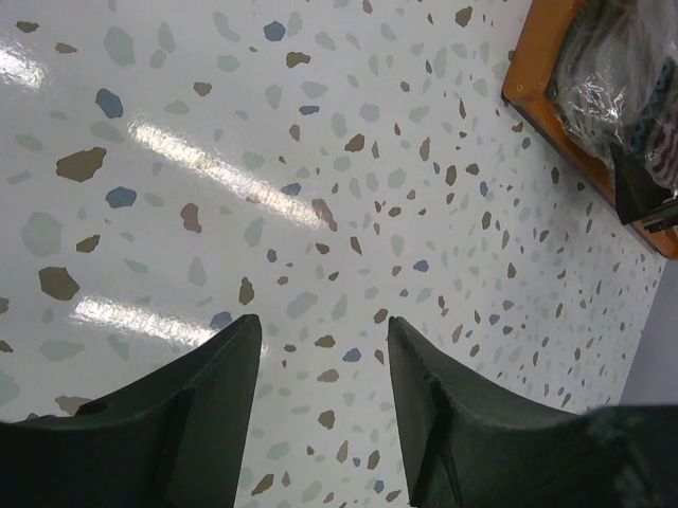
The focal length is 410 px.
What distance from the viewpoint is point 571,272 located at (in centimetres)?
53.4

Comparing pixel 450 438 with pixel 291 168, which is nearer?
pixel 450 438

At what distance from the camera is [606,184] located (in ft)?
1.637

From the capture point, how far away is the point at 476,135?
39.2cm

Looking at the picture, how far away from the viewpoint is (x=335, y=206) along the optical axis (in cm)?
31.6

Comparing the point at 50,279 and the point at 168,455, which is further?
the point at 50,279

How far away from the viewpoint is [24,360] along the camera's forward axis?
8.70 inches

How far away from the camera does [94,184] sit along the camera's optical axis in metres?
0.226

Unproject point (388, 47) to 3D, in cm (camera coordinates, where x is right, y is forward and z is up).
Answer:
(3.3, 32.1, 16.5)

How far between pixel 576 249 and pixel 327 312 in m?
0.379

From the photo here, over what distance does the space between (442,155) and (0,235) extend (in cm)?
31.9

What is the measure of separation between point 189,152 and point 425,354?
206 mm

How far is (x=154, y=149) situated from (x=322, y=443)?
261mm

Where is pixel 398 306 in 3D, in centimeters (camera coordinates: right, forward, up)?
(4.7, 37.0, -4.4)

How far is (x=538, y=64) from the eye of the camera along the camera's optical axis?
37.7 cm

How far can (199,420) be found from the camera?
8.6 cm

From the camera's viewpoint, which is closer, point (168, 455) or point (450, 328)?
point (168, 455)
